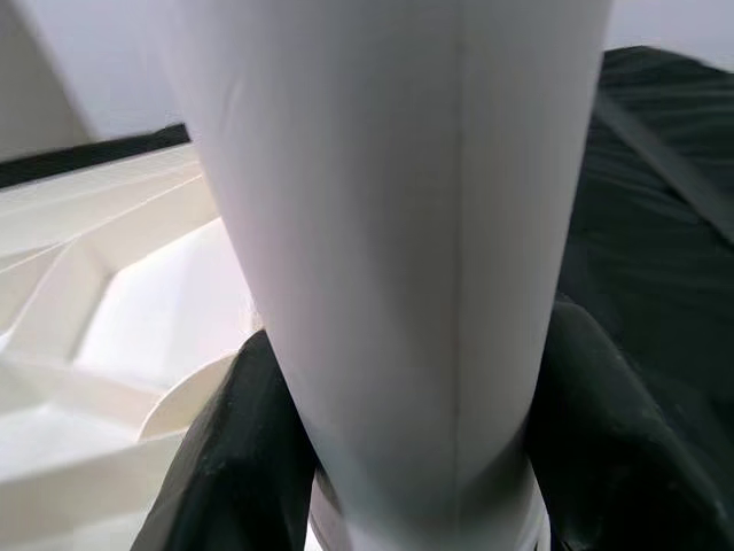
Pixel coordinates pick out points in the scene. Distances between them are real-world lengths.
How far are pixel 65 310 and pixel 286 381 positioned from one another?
0.231 m

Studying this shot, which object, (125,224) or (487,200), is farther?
(125,224)

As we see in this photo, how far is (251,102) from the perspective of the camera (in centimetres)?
5.0

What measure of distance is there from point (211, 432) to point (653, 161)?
0.371 m

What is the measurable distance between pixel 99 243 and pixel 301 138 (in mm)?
279

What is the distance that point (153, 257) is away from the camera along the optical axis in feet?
0.940

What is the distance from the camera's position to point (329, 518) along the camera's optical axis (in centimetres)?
7.4

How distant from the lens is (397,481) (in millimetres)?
62

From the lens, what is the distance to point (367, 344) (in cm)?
5.3

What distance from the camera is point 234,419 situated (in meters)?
0.060

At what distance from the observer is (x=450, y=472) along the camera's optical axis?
0.198ft

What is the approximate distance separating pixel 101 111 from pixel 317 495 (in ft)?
1.878

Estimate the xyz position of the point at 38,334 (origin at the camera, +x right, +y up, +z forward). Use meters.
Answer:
(-0.161, -0.031, 0.225)

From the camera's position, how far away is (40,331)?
0.227m

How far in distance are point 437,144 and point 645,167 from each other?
1.124 ft

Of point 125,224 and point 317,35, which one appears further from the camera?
point 125,224

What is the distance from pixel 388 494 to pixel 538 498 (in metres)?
0.028

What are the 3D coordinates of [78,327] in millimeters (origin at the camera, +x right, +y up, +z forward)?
(-148, -29, 237)

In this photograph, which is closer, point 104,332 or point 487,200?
point 487,200

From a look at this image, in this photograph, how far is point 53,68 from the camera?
50.1 cm

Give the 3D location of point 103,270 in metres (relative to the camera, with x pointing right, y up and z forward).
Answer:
(-0.156, 0.000, 0.274)

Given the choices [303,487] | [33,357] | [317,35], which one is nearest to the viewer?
[317,35]

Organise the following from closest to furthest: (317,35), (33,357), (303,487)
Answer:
1. (317,35)
2. (303,487)
3. (33,357)
